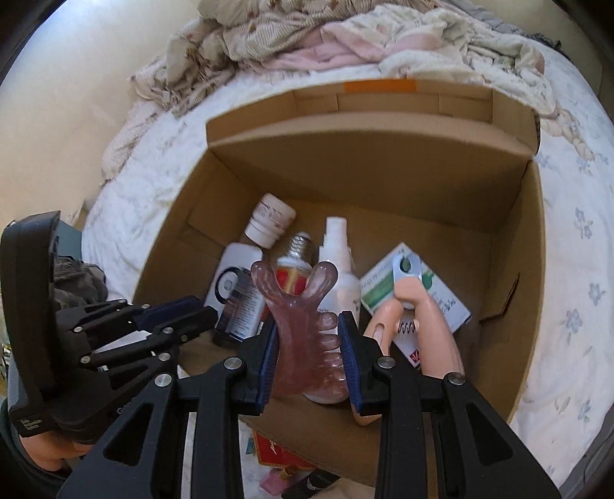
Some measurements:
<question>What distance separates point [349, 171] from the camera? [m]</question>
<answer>Somewhere near 0.178 metres.</answer>
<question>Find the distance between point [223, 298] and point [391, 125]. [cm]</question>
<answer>I'd say 21.9 centimetres.</answer>
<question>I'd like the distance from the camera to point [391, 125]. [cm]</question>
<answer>The depth is 12.5 centimetres.</answer>
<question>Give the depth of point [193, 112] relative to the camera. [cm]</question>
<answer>Around 61.9 centimetres.</answer>
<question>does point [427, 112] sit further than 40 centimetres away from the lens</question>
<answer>No.</answer>
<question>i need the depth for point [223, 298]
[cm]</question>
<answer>Approximately 23.5 centimetres.</answer>
